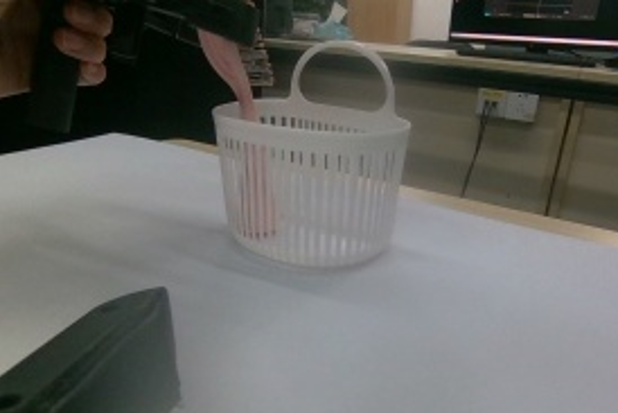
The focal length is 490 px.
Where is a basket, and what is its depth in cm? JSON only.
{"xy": [310, 179], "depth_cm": 30.8}
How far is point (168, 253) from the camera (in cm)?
34.7
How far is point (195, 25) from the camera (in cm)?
29.4
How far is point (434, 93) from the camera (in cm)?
147.1
